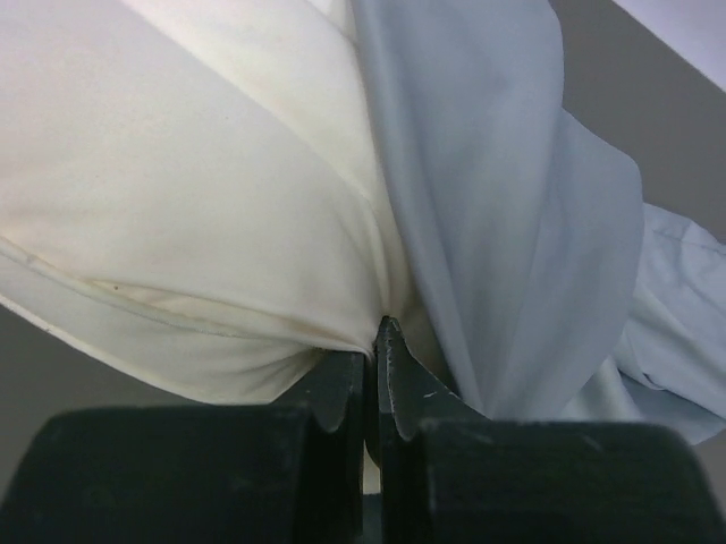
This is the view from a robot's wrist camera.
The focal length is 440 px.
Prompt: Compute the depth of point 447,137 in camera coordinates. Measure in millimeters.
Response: Point 447,137 sits about 181 mm away.

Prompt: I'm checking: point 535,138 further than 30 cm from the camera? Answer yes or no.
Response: No.

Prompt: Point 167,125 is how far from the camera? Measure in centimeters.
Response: Around 15.0 cm.

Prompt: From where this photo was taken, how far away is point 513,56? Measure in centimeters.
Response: Roughly 20.5 cm from the viewpoint.

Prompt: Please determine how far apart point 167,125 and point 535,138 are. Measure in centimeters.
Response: Roughly 15.4 cm.

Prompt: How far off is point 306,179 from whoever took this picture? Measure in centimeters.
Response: Estimated at 15.1 cm.

